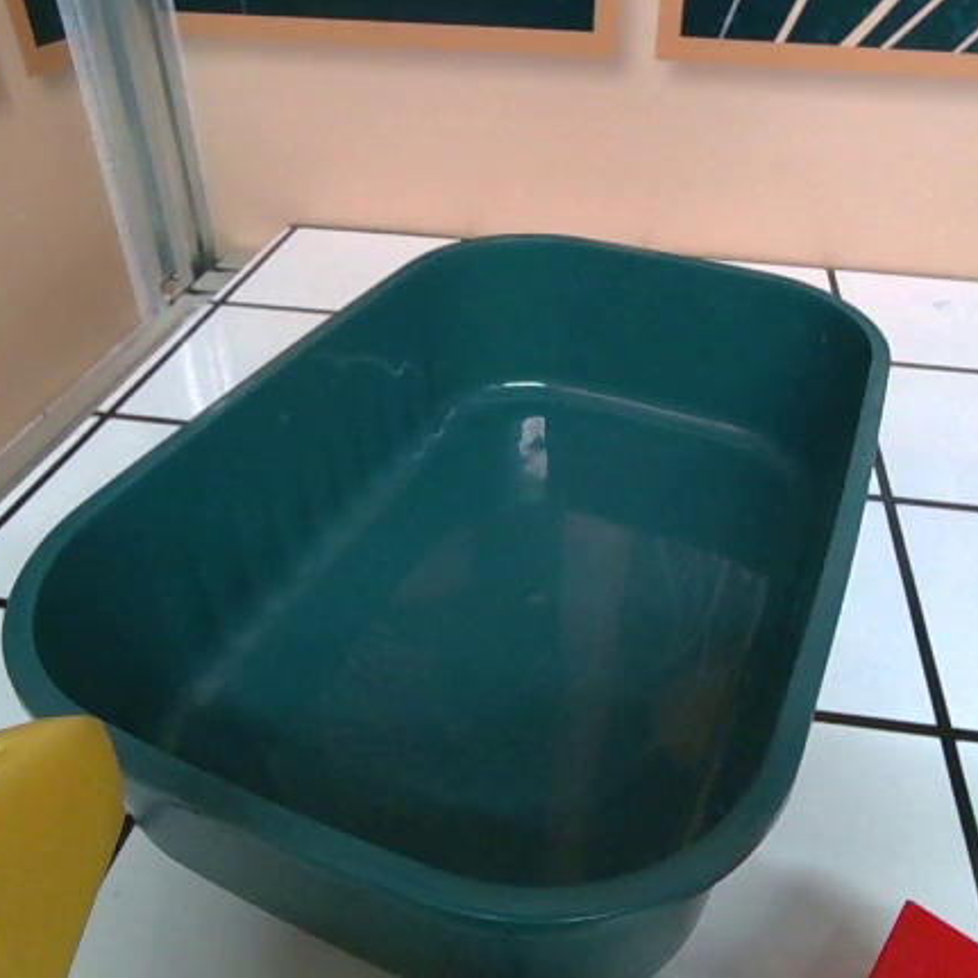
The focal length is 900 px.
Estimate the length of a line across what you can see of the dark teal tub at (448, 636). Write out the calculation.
True span ≈ 16.0 cm
Opposite edges: (86, 506), (819, 680)
Span in pixels = √((819 − 86)² + (680 − 506)²) = 753 px
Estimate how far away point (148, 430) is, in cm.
34.4
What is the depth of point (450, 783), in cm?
22.1
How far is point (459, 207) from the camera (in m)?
0.494
